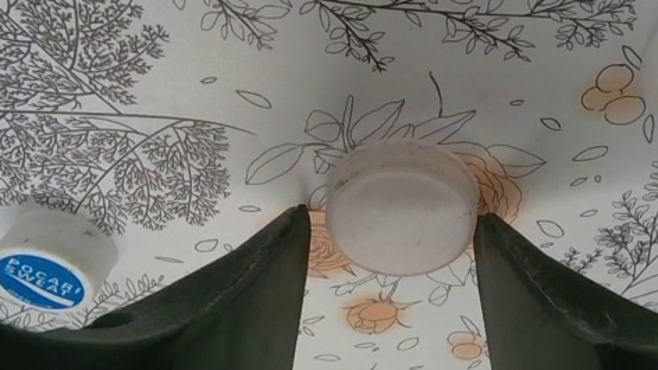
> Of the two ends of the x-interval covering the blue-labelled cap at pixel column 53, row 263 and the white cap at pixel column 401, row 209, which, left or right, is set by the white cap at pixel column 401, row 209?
Right.
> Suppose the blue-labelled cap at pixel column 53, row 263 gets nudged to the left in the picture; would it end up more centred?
No.
